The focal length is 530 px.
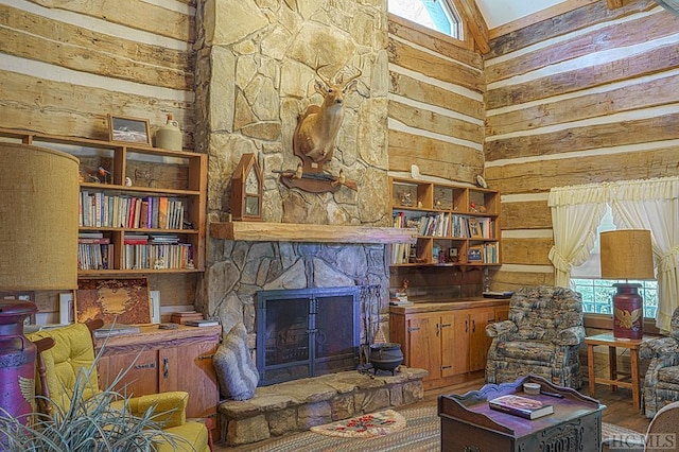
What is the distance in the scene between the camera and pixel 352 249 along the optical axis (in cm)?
513

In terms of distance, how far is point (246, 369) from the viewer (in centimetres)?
404

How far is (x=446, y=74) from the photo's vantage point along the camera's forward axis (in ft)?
21.2

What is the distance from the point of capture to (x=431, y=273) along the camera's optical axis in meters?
6.19

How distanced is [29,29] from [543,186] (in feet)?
17.3

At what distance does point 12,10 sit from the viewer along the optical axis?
3.71 metres

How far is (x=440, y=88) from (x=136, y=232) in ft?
13.1

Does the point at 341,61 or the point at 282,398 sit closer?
the point at 282,398

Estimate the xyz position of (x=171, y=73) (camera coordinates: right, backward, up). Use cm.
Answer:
(-139, -441, 126)

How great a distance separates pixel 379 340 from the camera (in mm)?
5078

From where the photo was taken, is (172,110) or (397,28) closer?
(172,110)

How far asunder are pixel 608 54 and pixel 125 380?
5.59 meters

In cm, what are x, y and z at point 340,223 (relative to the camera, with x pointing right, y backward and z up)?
(0, -498, 2)

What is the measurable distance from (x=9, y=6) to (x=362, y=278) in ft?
11.6

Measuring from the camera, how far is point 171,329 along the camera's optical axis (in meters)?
3.87

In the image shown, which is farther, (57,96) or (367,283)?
(367,283)

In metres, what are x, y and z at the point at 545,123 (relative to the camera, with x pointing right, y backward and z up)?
(2.41, -6.25, 1.20)

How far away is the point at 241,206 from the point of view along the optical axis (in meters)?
4.16

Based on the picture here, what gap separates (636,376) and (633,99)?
110 inches

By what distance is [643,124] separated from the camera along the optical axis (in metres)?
5.46

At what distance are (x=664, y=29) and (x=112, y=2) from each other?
16.8ft
